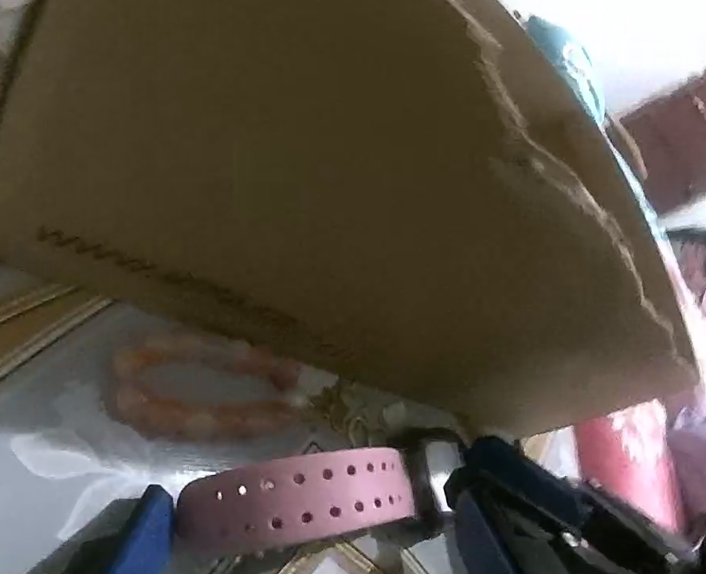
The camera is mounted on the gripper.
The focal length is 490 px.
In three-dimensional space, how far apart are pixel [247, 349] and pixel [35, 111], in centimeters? About 10.4 cm
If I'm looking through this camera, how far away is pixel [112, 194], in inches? About 3.7 in
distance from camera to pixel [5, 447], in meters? About 0.090 m
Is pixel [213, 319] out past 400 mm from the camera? No
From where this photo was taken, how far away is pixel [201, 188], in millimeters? About 96 mm
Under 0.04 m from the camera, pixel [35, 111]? No
